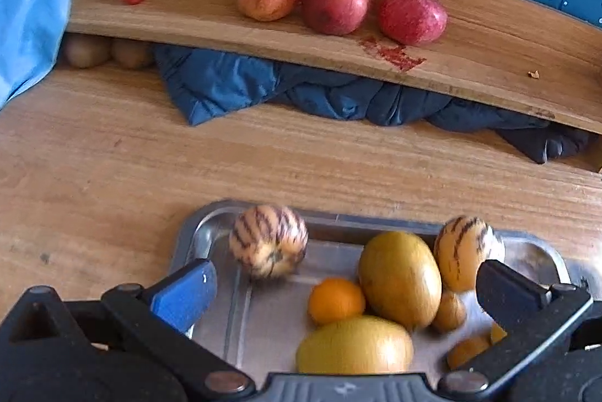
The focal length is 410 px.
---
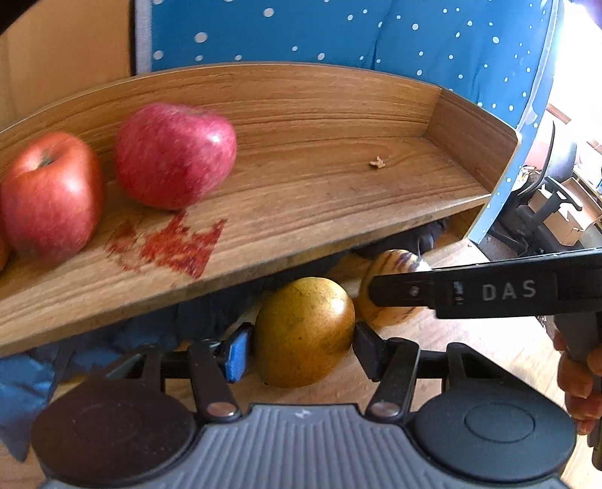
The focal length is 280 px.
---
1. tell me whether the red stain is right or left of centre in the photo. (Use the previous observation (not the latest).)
Right
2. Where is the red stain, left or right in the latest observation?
Left
